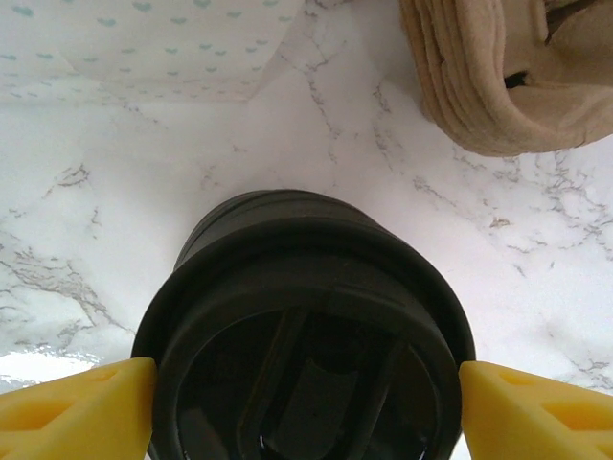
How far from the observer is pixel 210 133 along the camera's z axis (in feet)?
0.58

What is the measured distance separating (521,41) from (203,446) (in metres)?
0.20

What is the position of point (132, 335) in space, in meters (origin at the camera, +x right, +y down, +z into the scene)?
(-0.083, 0.049, 0.179)

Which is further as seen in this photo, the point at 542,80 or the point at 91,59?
the point at 542,80

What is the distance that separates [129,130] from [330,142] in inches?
3.74

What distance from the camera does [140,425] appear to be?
3.33 inches

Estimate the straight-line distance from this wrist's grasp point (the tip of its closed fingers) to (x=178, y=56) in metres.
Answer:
0.09

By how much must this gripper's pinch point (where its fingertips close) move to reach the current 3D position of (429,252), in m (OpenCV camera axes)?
(0.069, -0.025, 0.120)

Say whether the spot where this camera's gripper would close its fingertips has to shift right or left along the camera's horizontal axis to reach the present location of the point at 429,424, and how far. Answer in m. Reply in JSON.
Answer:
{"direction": "right", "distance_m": 0.028}

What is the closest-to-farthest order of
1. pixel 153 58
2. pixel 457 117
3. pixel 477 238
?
1. pixel 153 58
2. pixel 457 117
3. pixel 477 238

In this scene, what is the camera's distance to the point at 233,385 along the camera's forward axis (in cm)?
8.3

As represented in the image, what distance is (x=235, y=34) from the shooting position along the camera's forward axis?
0.310ft

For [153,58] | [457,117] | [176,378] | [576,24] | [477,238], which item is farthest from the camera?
[477,238]

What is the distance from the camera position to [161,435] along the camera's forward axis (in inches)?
3.35

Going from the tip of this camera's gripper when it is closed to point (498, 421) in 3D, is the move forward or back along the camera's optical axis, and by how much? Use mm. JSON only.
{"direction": "back", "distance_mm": 18}

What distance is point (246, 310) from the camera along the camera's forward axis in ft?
0.24

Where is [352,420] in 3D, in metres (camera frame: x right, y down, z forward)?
(0.011, 0.043, 0.085)

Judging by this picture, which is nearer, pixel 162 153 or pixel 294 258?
pixel 294 258

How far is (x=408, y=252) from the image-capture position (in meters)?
0.09

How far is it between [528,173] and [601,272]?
8.9 centimetres

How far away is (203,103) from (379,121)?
89 mm

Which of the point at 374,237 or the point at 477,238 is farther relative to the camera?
the point at 477,238

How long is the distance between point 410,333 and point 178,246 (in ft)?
0.44

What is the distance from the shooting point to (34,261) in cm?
16.6

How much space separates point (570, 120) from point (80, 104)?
199 mm

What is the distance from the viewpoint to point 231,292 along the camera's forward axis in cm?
7.5

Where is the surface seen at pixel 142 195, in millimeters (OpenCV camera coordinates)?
(-76, -18, 173)
